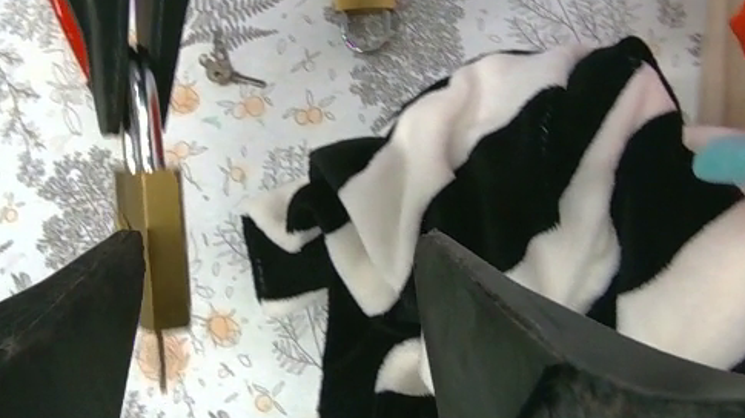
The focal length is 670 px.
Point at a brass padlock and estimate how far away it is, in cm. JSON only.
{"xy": [148, 182], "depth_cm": 15.7}
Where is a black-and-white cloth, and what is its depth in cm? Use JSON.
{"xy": [532, 159], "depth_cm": 30.0}
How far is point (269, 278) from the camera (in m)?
0.371
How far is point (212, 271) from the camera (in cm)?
39.0
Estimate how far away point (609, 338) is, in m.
0.087
